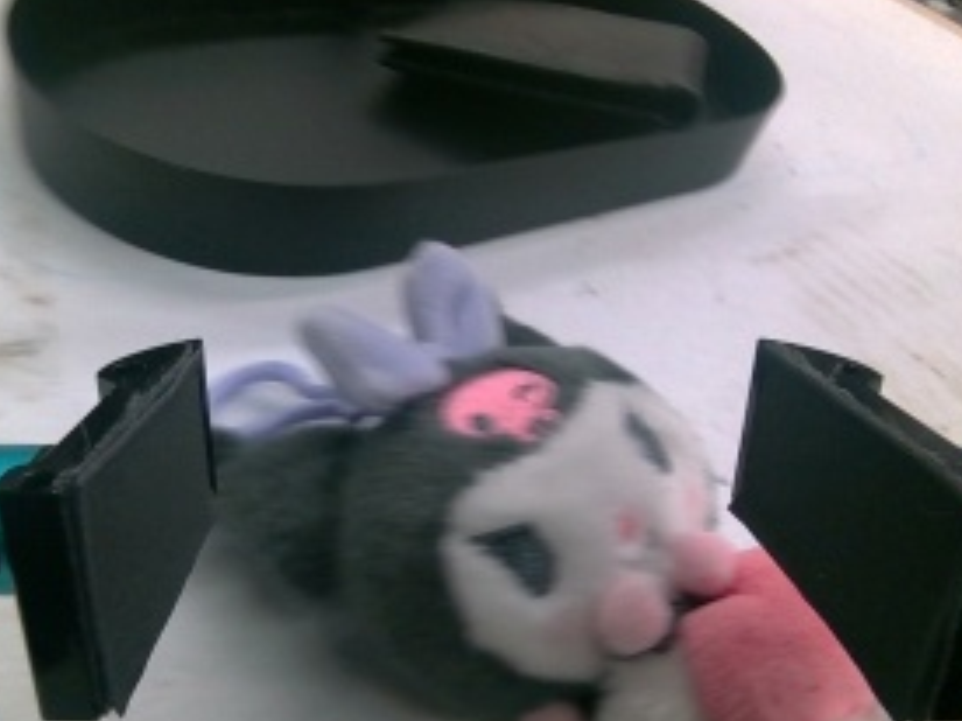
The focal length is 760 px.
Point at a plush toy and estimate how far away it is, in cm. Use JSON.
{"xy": [474, 495], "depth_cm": 11.5}
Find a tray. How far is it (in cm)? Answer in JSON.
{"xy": [232, 138], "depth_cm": 24.8}
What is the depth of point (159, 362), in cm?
9.3
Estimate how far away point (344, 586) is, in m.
0.124
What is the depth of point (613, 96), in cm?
25.9
